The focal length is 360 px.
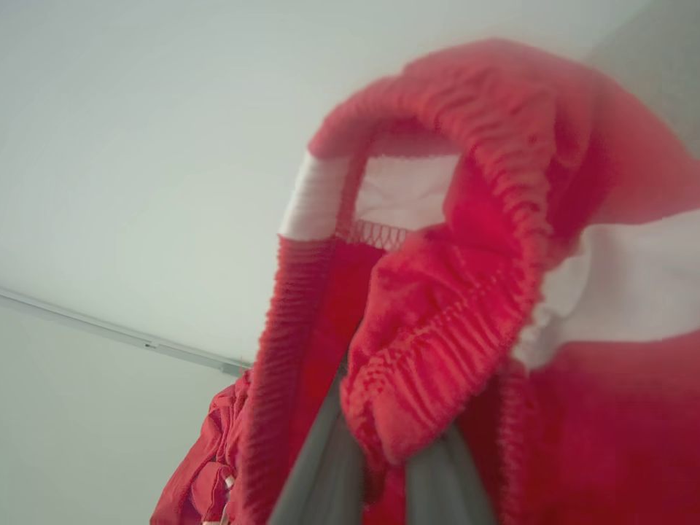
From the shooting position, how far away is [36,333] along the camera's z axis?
1058mm

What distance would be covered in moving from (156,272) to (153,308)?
267mm

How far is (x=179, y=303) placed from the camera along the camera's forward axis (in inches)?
39.70

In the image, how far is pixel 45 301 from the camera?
1102 millimetres

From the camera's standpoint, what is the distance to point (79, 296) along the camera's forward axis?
1.030 meters

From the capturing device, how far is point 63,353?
107.9 centimetres

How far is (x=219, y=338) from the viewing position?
1.208 meters

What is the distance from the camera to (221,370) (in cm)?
137.3

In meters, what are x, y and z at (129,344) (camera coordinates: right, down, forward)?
(-0.706, 0.265, 1.188)

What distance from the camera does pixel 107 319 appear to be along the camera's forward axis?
3.842 feet

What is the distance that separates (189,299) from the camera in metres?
0.977

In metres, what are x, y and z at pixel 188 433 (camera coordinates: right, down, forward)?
(-0.542, 0.574, 1.205)

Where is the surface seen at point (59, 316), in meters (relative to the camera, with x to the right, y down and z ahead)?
(-0.858, 0.162, 1.106)
